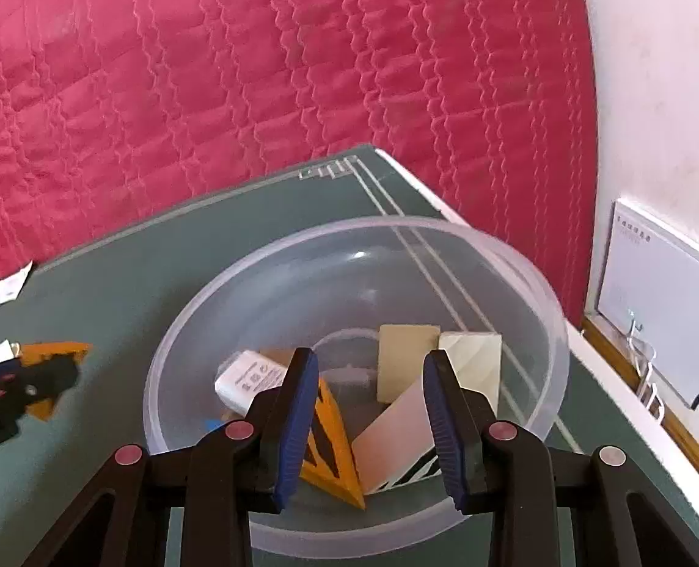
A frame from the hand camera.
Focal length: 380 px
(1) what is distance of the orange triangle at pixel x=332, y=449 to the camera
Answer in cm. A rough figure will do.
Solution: 14 cm
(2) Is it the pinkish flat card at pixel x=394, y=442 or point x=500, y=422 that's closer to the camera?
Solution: point x=500, y=422
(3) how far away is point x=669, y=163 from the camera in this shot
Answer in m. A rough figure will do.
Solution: 0.49 m
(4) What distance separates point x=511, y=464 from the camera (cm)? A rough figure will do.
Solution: 6 cm
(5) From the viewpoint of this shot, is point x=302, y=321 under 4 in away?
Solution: no
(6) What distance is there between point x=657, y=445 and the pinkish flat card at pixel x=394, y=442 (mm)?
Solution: 128 mm
